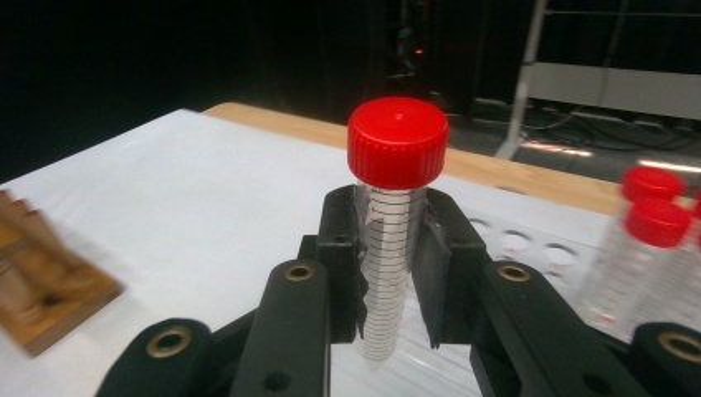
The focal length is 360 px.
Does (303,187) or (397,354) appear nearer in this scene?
(397,354)

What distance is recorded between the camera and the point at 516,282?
0.066 meters

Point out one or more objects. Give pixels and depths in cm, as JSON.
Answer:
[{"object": "red-capped tube", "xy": [395, 205], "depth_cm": 7.2}]

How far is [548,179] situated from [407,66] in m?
1.653

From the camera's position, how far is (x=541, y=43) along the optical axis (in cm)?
166.5

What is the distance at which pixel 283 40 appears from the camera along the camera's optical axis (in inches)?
59.96

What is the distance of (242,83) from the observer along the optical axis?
159.1cm

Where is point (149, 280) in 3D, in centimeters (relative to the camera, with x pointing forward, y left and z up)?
(30.2, 16.9, -7.0)

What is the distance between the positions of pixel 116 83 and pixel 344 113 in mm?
891

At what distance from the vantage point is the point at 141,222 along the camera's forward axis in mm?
370

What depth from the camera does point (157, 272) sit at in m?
0.310

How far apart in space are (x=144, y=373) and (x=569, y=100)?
1.760 m

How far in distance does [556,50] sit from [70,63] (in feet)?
6.146

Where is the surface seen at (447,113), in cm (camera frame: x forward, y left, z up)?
(207.3, -56.3, 48.8)

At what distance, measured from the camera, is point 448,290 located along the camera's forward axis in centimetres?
7.4

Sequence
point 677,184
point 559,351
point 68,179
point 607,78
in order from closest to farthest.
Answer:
point 559,351 < point 677,184 < point 68,179 < point 607,78

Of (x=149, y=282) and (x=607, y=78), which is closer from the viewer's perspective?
(x=149, y=282)

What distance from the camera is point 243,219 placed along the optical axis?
36.3 cm
